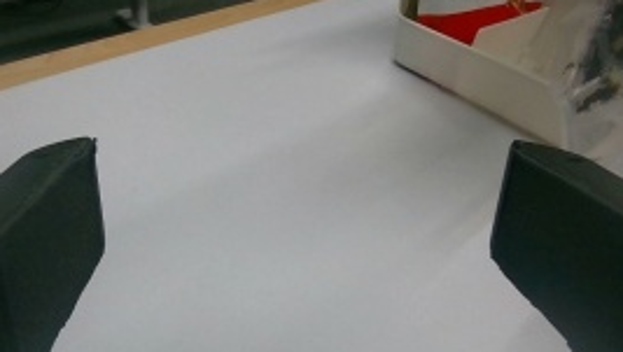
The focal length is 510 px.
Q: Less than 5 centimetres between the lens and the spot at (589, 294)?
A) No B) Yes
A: A)
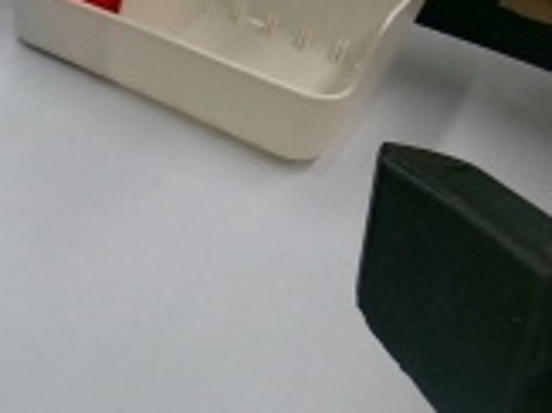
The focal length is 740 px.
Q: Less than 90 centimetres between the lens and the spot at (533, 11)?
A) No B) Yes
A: B)
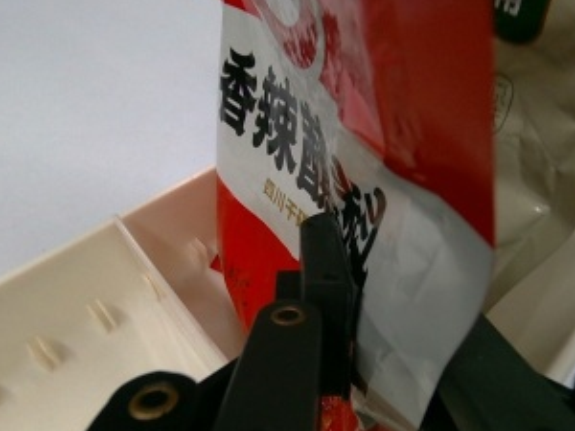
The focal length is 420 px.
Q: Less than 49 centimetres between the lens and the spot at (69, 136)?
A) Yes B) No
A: A)
